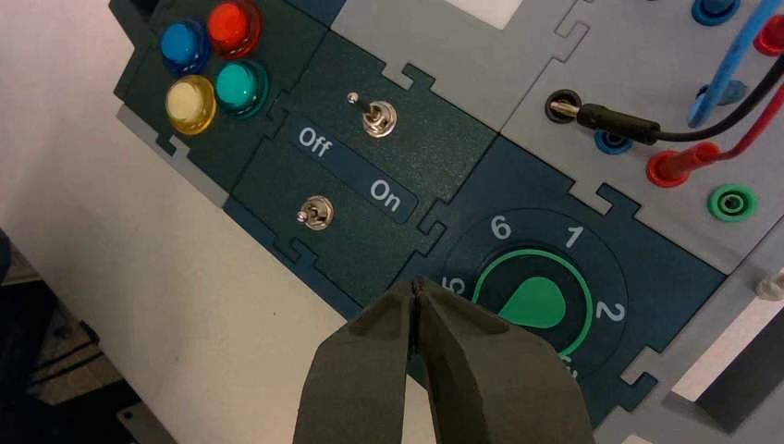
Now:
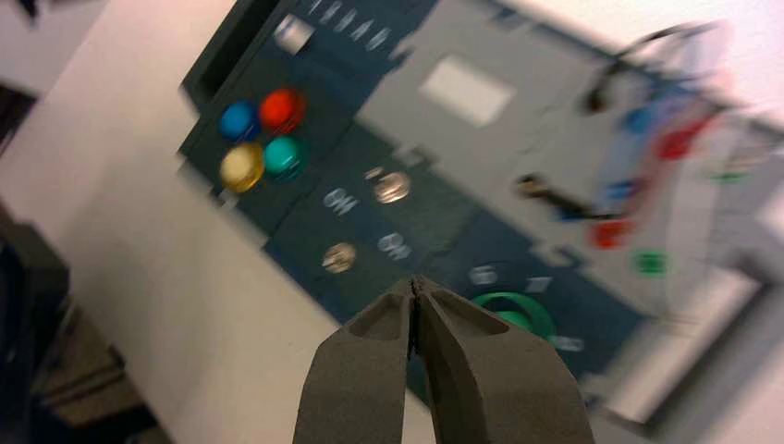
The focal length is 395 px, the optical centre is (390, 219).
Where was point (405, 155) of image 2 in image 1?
[393, 77]
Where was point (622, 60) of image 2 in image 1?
out of view
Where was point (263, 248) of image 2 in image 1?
[225, 206]
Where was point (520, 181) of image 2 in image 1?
[547, 101]
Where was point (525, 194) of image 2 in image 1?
[554, 118]
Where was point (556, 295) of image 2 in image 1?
[592, 250]
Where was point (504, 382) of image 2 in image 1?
on the gripper
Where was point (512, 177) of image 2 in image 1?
[536, 96]
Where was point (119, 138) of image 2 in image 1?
[66, 86]
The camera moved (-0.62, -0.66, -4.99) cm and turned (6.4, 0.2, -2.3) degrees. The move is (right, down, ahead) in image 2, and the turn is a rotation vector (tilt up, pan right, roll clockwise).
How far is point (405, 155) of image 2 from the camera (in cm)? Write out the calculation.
Match in image 1: (393, 77)
Lens distortion: small
Corrected for the turn = (393, 77) rotated by (-6.4, -0.2, 2.3) degrees = (396, 125)
Parallax in y = 125 - 155 = -30 px
Pixels from centre = 125 - 219 = -94 px
Depth = (focal length * move down - pixels from centre * move ahead) / parallax = (395 * (-0.66) - (-94) * (-4.99)) / (-30) = (-260.7 - 469.06) / (-30) = -729.76 / (-30) = 24.3 cm
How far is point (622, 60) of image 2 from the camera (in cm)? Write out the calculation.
Match in image 1: out of view, so can't triangulate
Depth by eye ≈ 20.8 cm
